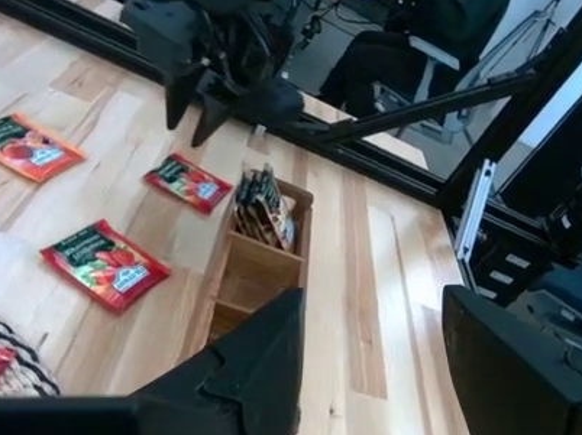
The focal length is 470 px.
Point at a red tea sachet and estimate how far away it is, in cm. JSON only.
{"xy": [97, 259], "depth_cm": 36.4}
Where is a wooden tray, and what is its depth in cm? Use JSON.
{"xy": [252, 269], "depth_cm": 41.4}
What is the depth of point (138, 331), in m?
0.344
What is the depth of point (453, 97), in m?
0.620
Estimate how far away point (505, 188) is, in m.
2.982
